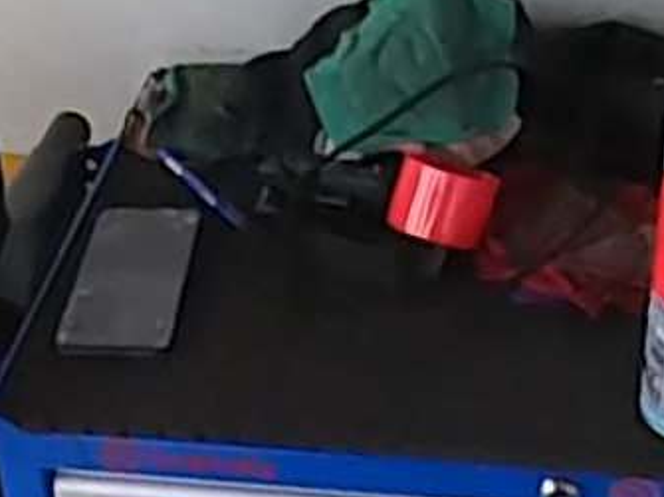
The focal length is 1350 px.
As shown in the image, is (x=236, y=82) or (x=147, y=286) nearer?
(x=147, y=286)

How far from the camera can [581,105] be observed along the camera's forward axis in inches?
41.19

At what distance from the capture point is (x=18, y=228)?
40.76 inches

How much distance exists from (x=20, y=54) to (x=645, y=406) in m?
0.75

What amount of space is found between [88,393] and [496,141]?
0.35m

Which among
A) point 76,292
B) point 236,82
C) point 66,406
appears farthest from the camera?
point 236,82

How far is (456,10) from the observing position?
3.230 ft

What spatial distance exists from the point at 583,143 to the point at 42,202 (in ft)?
1.40

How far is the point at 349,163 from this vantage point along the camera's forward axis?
3.161ft

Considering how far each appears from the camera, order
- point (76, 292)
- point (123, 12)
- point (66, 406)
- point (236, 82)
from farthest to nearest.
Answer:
point (123, 12), point (236, 82), point (76, 292), point (66, 406)

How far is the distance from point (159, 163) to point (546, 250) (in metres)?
0.32

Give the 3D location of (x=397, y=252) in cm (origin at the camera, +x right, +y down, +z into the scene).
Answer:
(4.3, 0.2, 90.5)

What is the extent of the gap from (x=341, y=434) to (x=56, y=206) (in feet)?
1.23

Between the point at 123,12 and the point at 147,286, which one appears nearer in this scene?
the point at 147,286

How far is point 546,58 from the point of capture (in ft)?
3.59

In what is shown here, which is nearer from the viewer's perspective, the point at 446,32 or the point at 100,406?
the point at 100,406

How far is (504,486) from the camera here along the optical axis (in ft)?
2.58

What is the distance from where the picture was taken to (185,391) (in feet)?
2.74

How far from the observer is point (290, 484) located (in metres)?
0.80

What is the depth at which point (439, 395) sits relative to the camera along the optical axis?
0.83 meters

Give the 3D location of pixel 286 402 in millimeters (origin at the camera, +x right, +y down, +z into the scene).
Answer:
(-28, 94, 825)

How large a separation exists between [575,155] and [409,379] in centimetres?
26.0

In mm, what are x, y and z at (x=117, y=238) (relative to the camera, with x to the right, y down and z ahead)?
(-152, -7, 949)
